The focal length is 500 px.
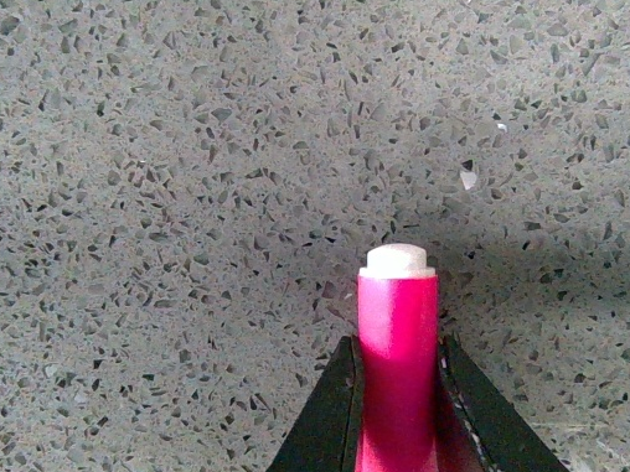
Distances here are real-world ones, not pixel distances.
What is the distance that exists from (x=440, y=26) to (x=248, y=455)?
9.9cm

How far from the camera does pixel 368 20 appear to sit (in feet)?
0.34

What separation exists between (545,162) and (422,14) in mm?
40

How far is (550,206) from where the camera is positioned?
0.324 feet

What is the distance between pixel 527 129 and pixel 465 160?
1.4 centimetres

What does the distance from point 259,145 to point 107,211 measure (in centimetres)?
3.6

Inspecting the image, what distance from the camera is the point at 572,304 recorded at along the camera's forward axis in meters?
0.10

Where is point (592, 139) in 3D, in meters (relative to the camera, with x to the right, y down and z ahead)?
(0.057, -0.020, 0.098)

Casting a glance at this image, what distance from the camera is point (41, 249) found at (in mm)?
111

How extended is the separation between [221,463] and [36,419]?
4.3cm

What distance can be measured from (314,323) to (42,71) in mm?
81

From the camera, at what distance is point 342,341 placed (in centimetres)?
9.6

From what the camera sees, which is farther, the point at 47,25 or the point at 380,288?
the point at 47,25

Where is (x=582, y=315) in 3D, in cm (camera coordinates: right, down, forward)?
(5.5, 1.6, 9.8)

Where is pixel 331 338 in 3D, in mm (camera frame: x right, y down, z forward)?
(4, 22, 104)

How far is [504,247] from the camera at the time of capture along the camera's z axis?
100mm

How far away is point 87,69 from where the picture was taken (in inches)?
4.33

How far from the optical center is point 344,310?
10.3 centimetres

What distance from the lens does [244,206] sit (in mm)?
106

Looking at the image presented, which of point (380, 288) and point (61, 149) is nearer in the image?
point (380, 288)
